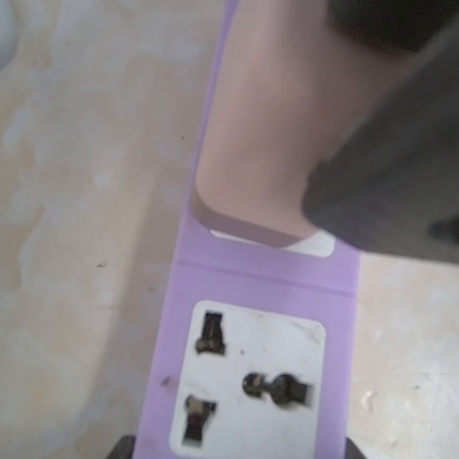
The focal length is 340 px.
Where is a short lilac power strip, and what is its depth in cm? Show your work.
Pixel: (238, 456)
Endpoints: (153, 360), (348, 400)
Span in the image = √((348 - 153)² + (400 - 360)²) = 199 px
Physical span ≈ 4.3 cm
Distance = focal length × physical span / span in the image = 340 × 4.3 / 199 = 7.3 cm
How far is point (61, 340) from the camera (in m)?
0.10
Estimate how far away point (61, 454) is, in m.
0.10
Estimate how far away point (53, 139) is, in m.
0.12
